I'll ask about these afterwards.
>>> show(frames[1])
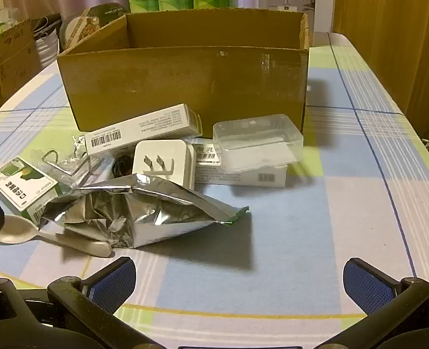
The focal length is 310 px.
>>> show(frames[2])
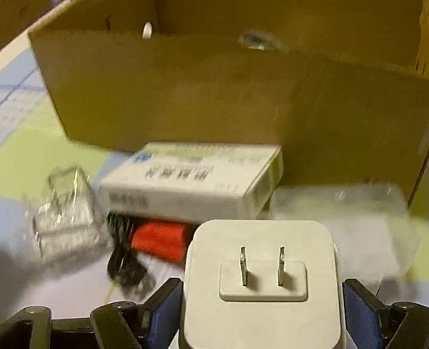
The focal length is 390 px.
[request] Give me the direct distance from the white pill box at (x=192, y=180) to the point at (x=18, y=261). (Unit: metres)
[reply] 0.163
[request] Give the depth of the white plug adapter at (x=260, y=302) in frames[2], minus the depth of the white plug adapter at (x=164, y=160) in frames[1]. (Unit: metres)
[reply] -0.190
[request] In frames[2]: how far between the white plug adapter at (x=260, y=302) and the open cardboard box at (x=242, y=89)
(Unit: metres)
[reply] 0.175
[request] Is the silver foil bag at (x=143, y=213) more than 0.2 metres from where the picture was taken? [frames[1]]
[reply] yes
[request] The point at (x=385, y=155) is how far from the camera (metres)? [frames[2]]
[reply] 0.252
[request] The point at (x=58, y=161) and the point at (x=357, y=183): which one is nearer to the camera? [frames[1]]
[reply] point at (x=357, y=183)
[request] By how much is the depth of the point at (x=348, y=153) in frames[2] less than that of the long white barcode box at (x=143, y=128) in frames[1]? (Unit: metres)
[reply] 0.087
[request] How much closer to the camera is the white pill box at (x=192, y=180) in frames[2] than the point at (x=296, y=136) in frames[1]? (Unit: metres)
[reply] 0.052
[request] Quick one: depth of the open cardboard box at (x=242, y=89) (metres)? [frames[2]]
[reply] 0.262
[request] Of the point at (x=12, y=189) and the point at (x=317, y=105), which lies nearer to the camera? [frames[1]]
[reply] point at (x=12, y=189)
